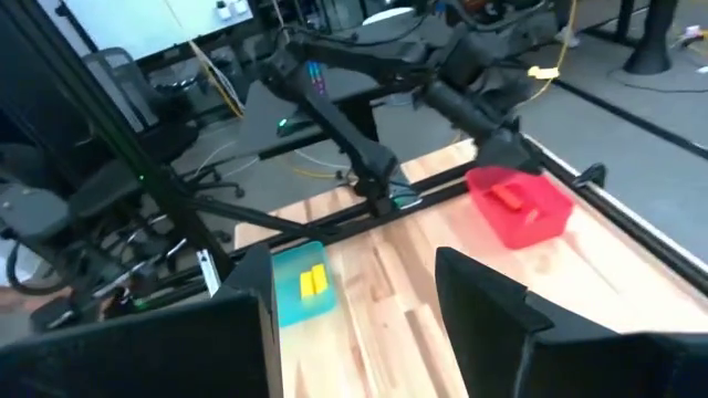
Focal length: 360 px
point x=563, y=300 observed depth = 0.56m
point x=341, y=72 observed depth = 1.14m
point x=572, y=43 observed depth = 2.98m
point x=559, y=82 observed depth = 2.59m
